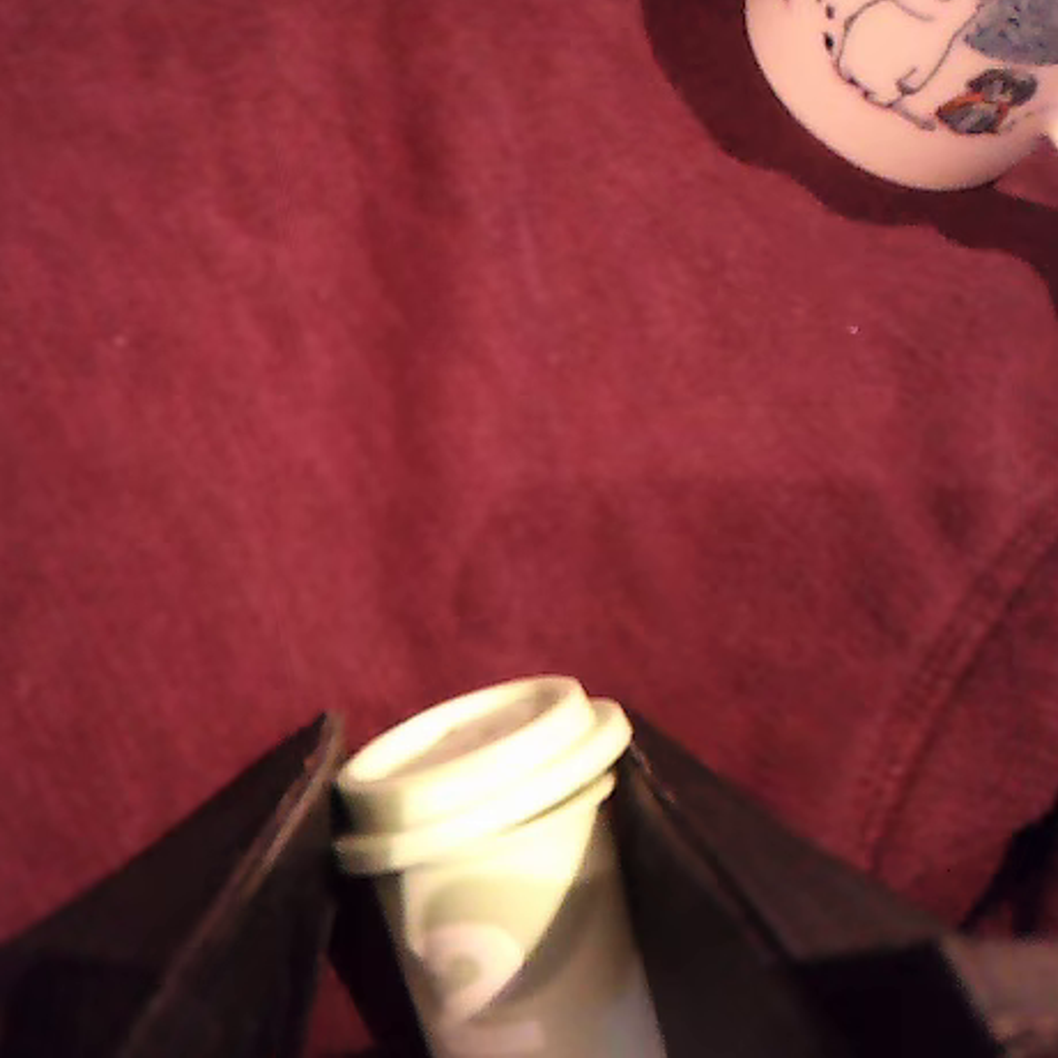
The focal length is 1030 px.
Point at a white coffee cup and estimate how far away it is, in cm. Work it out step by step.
Pixel: (481, 840)
Edge pixels: (375, 889), (617, 865)
Span in pixels = √((617 − 375)² + (889 − 865)²) = 243 px
True span ≈ 2.6 cm
Depth = focal length × true span / span in pixels = 1030 × 2.6 / 243 = 11.0 cm
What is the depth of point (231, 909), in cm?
8.5
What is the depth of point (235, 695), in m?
0.135
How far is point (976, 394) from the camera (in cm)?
19.1
